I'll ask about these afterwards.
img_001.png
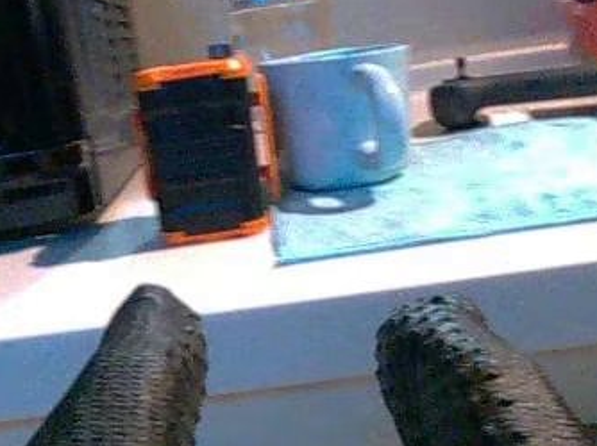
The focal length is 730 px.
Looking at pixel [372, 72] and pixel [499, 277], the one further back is pixel [372, 72].
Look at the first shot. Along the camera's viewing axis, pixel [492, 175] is 39.9 cm out.
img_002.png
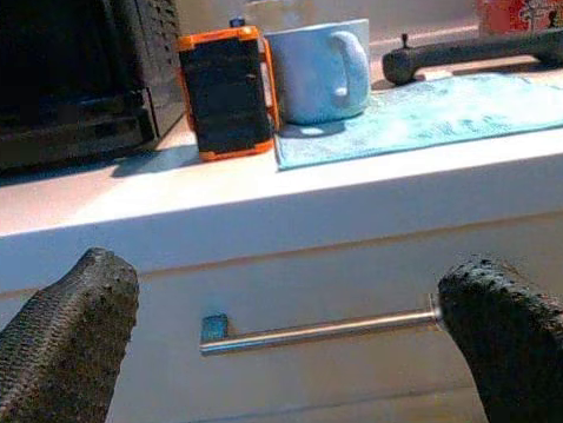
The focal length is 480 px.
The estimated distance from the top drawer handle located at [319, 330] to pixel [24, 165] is 28.3 cm.
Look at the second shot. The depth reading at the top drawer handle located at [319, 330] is 27.9 cm.
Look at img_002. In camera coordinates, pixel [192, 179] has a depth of 31.3 cm.
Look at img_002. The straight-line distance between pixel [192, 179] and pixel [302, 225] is 9.0 cm.
